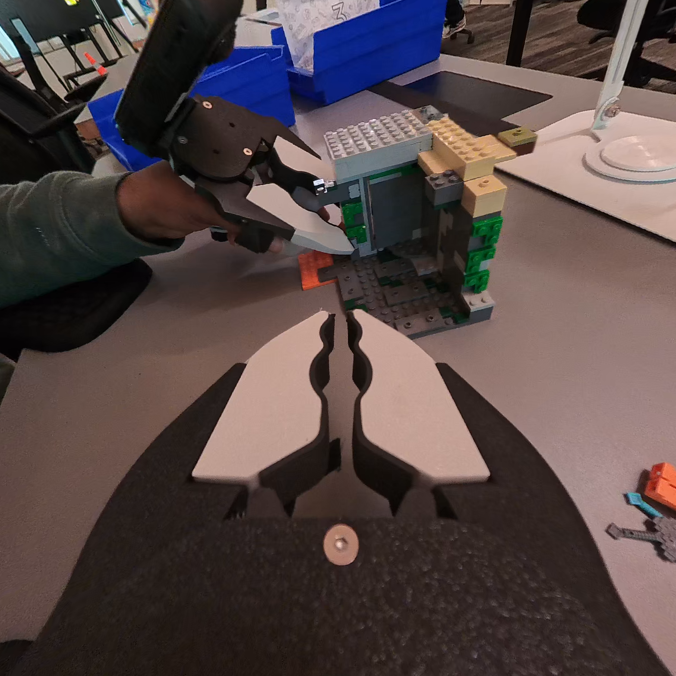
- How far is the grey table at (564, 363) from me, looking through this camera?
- Roughly 18.0 cm
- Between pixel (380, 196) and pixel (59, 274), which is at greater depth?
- Pixel (59, 274)
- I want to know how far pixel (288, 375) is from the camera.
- Roughly 9.1 cm
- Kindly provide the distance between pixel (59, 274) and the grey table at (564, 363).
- Roughly 41.6 cm
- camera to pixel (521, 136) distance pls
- Roughly 17.3 cm
